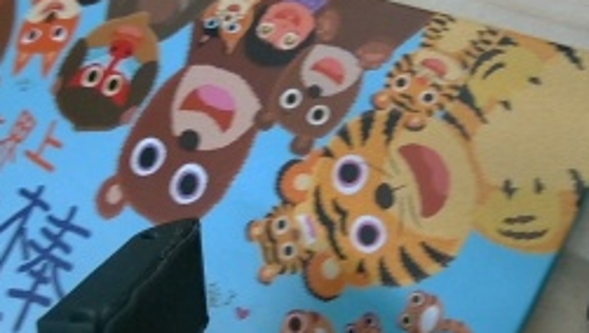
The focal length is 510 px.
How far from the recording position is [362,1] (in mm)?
147

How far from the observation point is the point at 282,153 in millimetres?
142

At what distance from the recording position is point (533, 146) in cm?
11.1

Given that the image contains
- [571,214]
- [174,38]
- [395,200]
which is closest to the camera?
[571,214]

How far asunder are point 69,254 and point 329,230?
0.089 metres

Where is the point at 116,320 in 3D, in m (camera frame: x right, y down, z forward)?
(-0.022, 0.019, 0.066)

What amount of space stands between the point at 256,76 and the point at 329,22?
1.03 inches

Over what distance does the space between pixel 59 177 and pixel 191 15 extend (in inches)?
2.72

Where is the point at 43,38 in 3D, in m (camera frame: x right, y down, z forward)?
(-0.092, -0.047, 0.206)

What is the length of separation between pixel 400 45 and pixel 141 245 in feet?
0.281

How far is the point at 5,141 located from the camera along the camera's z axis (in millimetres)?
197

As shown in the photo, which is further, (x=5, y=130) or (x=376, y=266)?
(x=5, y=130)

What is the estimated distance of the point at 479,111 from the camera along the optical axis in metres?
0.120

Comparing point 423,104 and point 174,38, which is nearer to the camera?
point 423,104

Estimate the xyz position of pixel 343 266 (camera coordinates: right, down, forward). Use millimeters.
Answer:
(12, 25, 124)

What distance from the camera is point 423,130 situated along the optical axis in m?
0.125

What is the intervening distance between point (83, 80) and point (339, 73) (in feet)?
0.318

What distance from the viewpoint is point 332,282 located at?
124 millimetres

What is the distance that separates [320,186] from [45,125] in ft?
0.362

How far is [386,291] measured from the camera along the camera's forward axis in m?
0.116

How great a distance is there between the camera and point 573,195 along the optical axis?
0.340 feet

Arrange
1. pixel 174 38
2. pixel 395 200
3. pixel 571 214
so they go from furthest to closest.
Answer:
pixel 174 38, pixel 395 200, pixel 571 214
